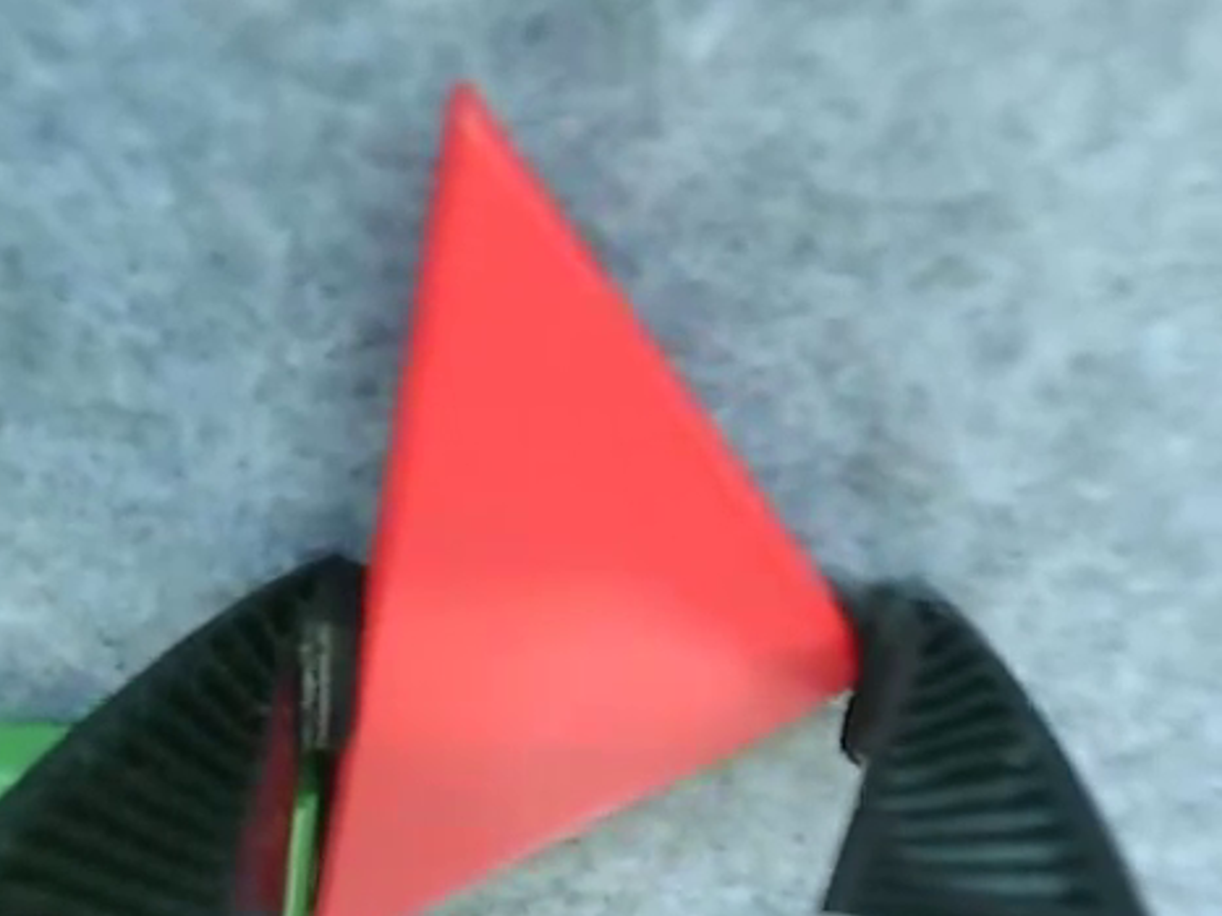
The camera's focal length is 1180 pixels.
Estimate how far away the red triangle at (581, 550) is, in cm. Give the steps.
Physical span: about 4.0 cm
Edge pixels: (379, 518), (829, 591)
Span in pixels = sqrt((829 - 379)^2 + (591 - 518)^2) = 456 px
Distance from the camera = focal length * physical span / span in pixels = 1180 * 4.0 / 456 = 10.4 cm
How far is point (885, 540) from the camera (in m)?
0.110
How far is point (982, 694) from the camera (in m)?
0.097
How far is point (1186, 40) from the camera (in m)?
0.088
